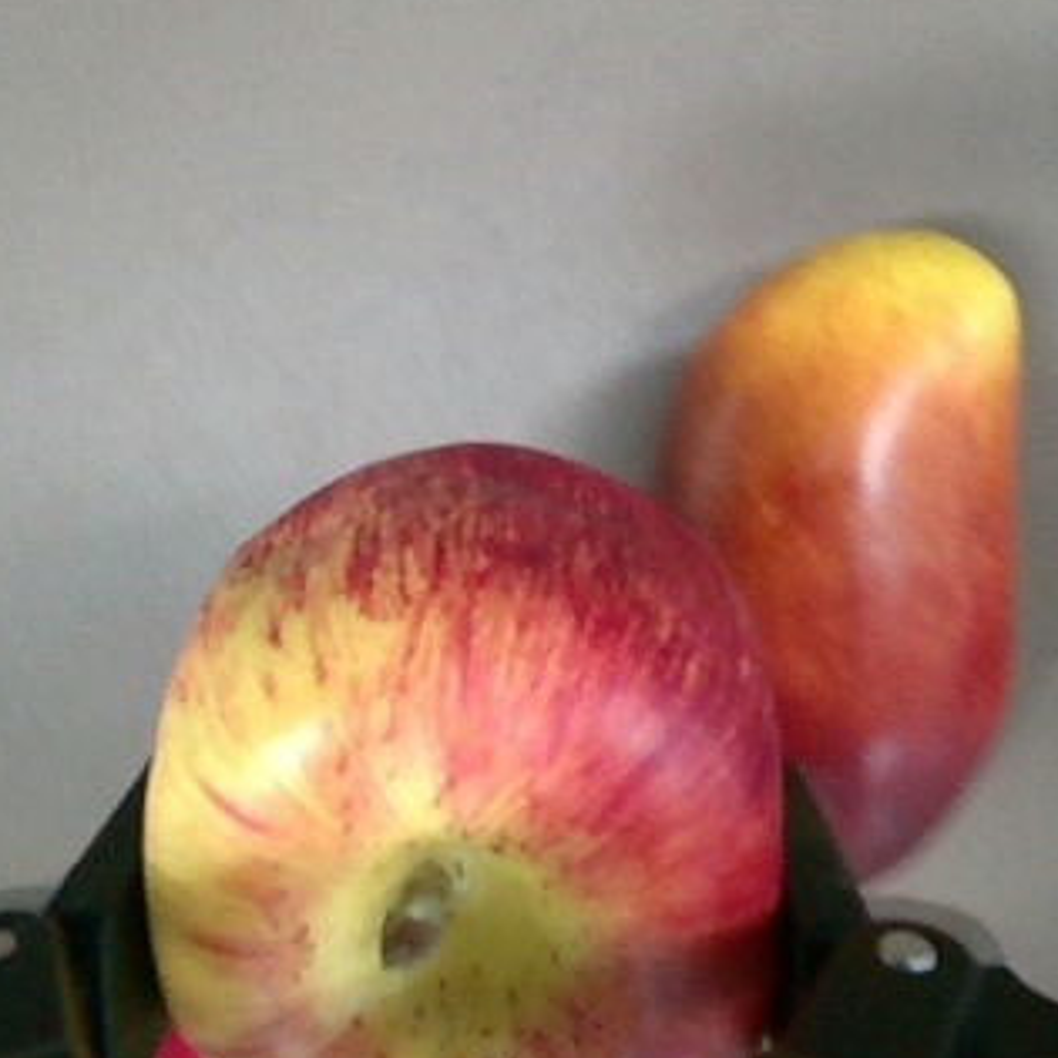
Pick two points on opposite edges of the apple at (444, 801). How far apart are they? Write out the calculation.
Real size ≈ 5.8 cm
Edge pixels: (149, 801), (780, 801)
Apparent size = 780 - 149 = 631 px
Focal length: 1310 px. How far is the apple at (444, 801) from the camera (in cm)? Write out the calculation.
Depth = focal length · real size / apparent size = 1310 · 5.8 / 631 = 12.0 cm
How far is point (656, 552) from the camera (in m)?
0.127
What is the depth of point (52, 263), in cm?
28.1
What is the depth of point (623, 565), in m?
0.123
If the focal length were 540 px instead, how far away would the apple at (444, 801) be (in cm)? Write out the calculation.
Depth = focal length · real size / apparent size = 540 · 5.8 / 631 = 5.0 cm
